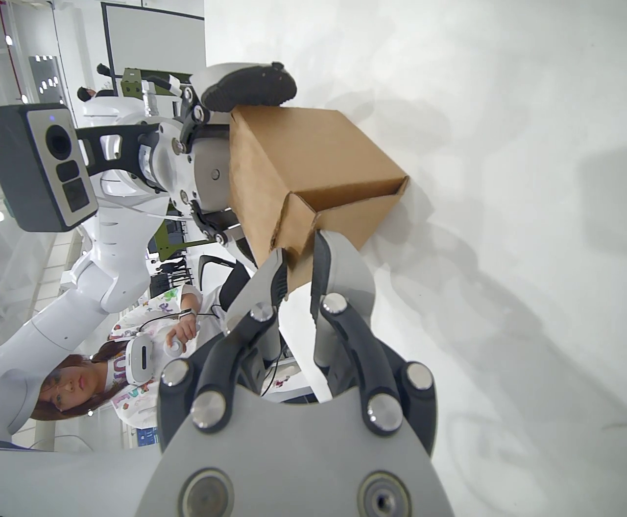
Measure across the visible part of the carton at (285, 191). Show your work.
True size ≈ 11.0 cm
Endpoints: (245, 235), (351, 121)
Size in the image = √((351 − 245)² + (235 − 121)²) = 156 px
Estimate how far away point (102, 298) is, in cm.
39.3
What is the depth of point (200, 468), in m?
0.046
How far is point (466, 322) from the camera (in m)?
0.126
